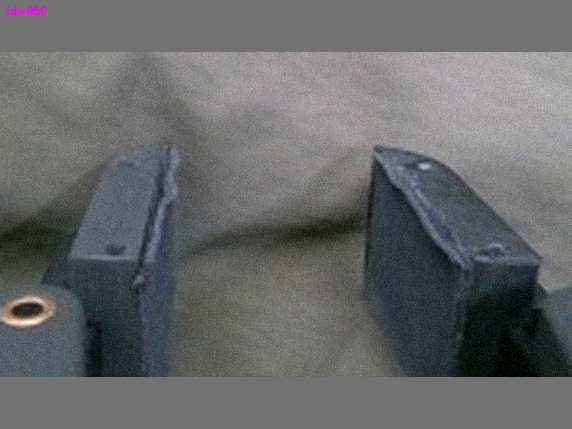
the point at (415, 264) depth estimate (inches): 3.5
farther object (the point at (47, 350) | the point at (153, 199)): point at (153, 199)
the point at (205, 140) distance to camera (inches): 4.5
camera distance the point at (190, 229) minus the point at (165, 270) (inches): 1.0
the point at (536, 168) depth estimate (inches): 5.2
